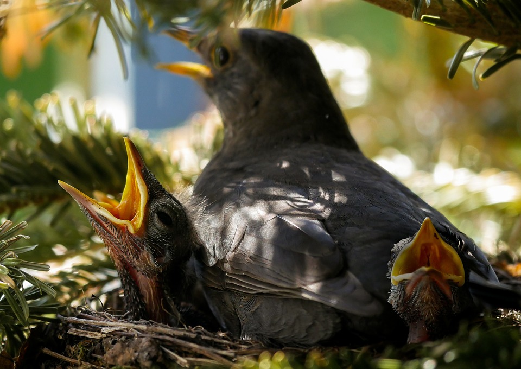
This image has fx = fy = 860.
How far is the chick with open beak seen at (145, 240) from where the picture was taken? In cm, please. The chick with open beak seen at (145, 240) sits about 27 cm away.
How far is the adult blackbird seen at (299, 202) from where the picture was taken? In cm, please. The adult blackbird seen at (299, 202) sits about 26 cm away.
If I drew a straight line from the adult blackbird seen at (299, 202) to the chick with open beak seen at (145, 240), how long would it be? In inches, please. Estimated: 2 in.
